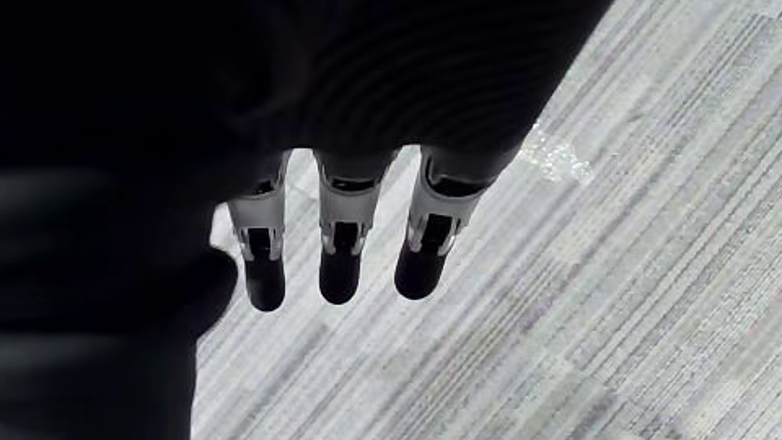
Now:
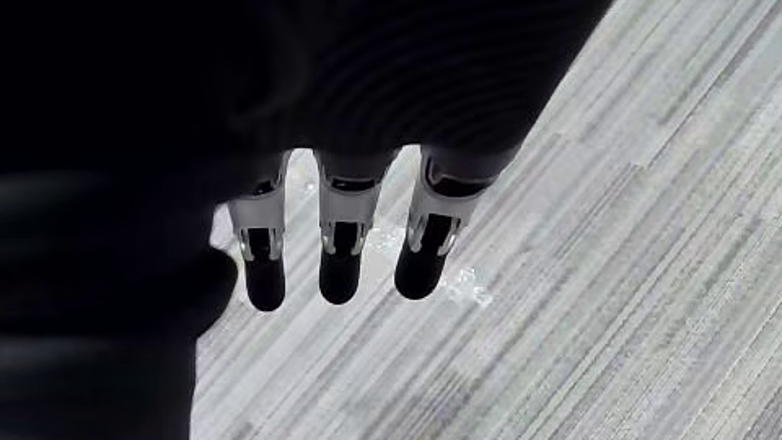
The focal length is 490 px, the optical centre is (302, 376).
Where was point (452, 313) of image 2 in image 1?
[548, 194]
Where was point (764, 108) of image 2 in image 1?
out of view
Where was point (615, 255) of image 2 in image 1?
[738, 118]
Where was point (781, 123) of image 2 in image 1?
out of view
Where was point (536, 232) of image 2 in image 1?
[647, 97]
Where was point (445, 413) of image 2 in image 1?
[539, 303]
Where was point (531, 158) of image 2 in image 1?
[641, 13]
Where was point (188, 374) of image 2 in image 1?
on the gripper
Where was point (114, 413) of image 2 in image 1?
on the gripper
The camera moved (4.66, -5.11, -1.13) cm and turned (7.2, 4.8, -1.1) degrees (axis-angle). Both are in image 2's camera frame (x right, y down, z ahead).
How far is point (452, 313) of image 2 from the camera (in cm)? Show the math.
Match in image 1: (548, 194)
Lens distortion: small
Without the rotation = (548, 194) rotated by (-7.2, -4.8, 1.1) degrees = (493, 271)
Disparity in y = 271 - 313 = -42 px
Pixels from centre = 271 - 376 = -105 px
Depth = (focal length * move down - pixels from centre * move ahead) / disparity = (490 * (-5.11) - (-105) * (-1.13)) / (-42) = (-2503.9 - 118.65) / (-42) = -2622.55 / (-42) = 62.4 cm
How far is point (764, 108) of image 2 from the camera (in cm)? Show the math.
Match in image 1: out of view, so can't triangulate
Estimated depth ≈ 61.0 cm
